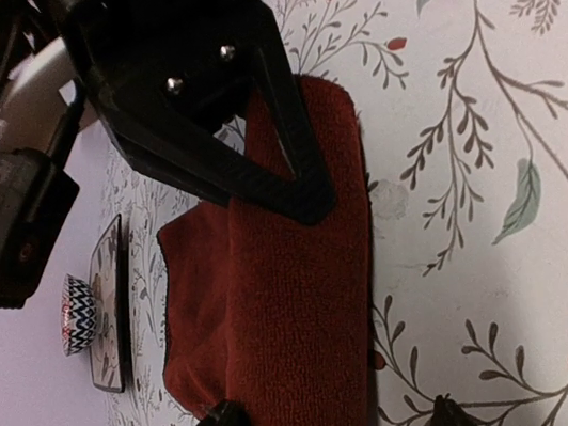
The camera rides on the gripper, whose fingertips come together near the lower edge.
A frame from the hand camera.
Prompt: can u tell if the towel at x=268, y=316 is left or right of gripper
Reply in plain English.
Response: From what I can see, left.

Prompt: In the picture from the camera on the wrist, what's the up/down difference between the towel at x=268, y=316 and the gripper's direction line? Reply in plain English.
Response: Go 1.9 cm up.

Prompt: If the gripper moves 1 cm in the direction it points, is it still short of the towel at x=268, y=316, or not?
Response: Yes

